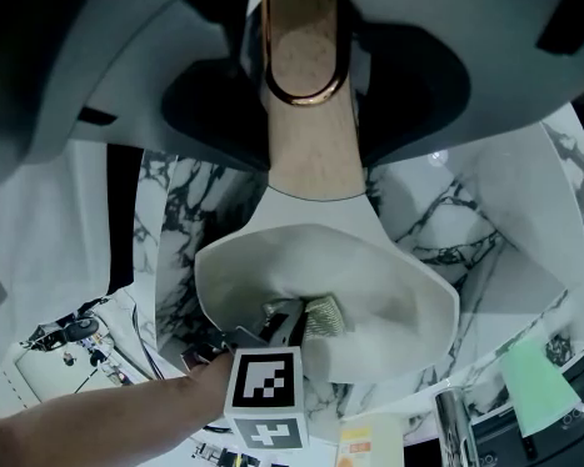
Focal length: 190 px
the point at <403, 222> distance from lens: 23 centimeters.
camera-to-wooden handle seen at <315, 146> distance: 9 centimeters.
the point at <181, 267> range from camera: 18 centimeters.
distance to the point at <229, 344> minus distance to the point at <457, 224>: -3 centimeters.
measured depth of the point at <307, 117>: 8 centimeters.
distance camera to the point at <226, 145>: 7 centimeters.
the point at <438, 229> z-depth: 21 centimeters.
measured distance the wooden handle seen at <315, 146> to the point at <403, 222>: 20 centimeters.
